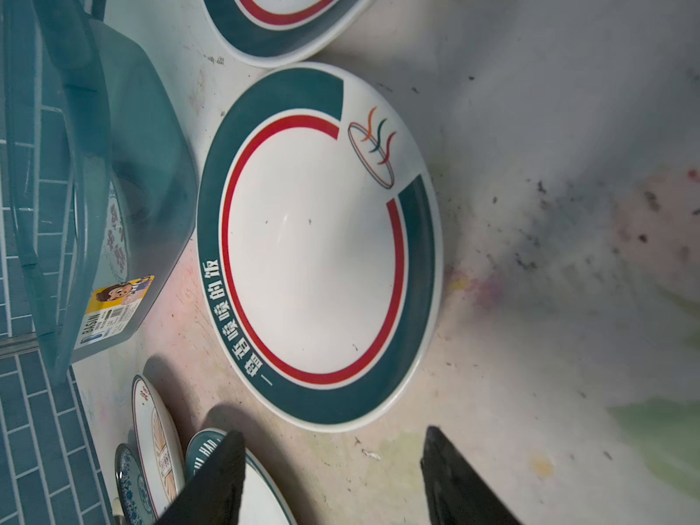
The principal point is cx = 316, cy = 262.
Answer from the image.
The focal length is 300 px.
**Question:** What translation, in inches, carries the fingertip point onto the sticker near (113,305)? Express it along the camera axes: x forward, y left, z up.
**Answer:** (6.9, 7.6, 0.9)

